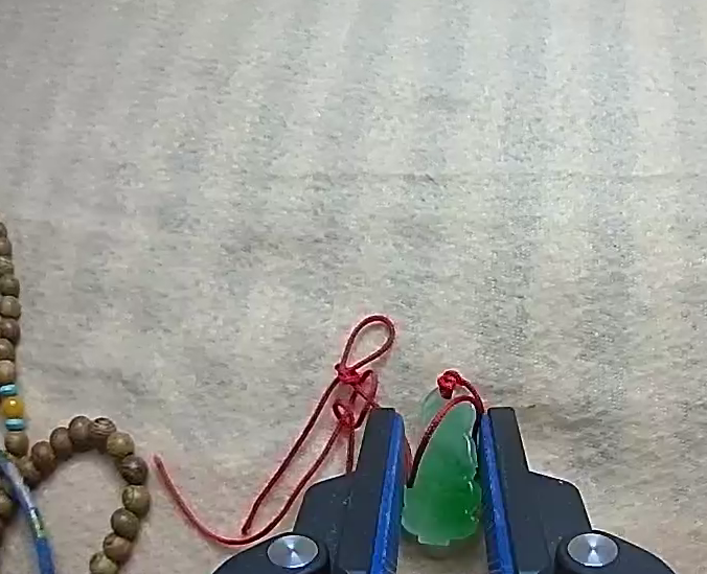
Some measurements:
| the surface at 323,122 camera distance (mm) | 161 |
| measured depth of the surface at 337,139 (mm) | 158 |
| estimated depth of the surface at 250,407 (mm) | 140 |
| estimated depth of the surface at 104,84 (mm) | 186 |
| the surface at 5,205 distance from viewpoint (mm) | 180 |
| lens-to-surface at 664,381 distance (mm) | 120 |
| straight-line distance the surface at 5,205 to the surface at 250,407 (mm) | 108 |
| measured depth of the surface at 144,365 (mm) | 150 |
